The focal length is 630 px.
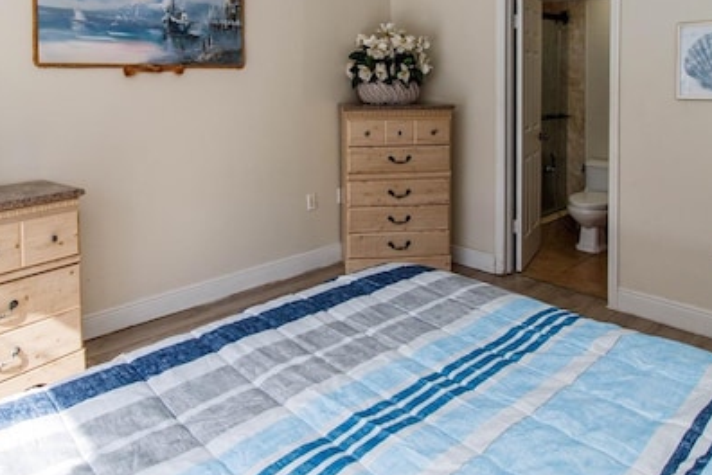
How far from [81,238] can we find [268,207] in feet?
4.26

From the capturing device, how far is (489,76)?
4391 mm

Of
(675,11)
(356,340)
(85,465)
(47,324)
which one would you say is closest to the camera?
(85,465)

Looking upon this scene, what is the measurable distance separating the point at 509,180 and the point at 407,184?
786mm

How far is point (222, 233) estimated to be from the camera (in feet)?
13.2

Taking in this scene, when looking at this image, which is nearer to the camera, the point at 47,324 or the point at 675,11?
the point at 47,324

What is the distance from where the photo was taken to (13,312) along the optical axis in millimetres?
2590

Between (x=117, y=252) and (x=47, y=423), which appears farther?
(x=117, y=252)

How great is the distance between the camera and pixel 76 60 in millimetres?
3147

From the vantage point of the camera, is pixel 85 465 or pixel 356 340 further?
pixel 356 340

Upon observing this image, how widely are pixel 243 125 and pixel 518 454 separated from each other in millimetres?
3097

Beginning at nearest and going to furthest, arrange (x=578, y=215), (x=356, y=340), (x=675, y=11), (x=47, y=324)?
(x=356, y=340) < (x=47, y=324) < (x=675, y=11) < (x=578, y=215)

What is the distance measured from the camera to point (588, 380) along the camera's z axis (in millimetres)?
1626

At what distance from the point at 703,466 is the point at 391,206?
3089mm

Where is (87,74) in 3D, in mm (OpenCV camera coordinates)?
(-1403, -850, 3212)

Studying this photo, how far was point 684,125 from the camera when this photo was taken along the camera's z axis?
349cm

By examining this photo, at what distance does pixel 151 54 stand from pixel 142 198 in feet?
2.65

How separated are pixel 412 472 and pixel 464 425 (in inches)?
8.3

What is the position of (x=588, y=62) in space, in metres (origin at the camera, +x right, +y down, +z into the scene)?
(2.33, -1.76, 6.34)

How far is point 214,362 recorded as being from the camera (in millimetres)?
1715

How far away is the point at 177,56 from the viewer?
3.55m

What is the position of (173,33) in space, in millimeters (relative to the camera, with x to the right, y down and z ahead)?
(-1039, -1162, 3506)

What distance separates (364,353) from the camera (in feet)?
5.84
